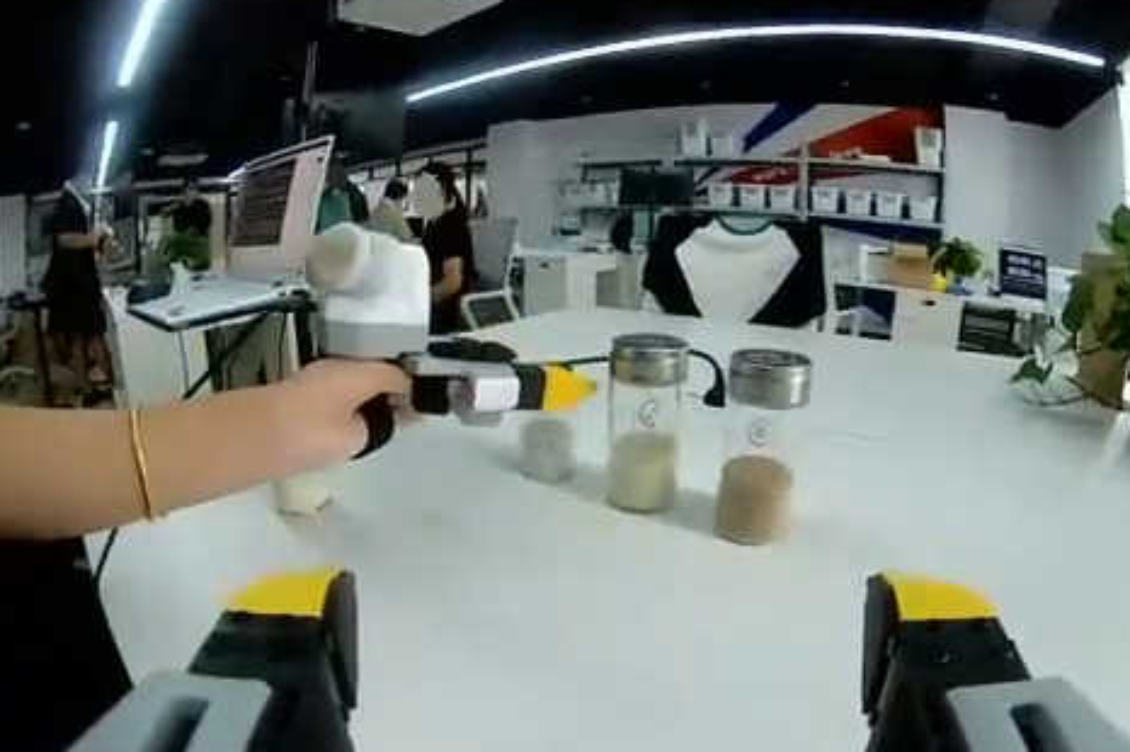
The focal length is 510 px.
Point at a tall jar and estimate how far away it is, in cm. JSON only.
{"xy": [646, 362], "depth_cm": 33.2}
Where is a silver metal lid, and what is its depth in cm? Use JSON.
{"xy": [769, 377], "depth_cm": 29.1}
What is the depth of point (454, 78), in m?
4.305
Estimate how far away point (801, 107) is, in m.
4.660
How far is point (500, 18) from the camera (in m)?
3.443
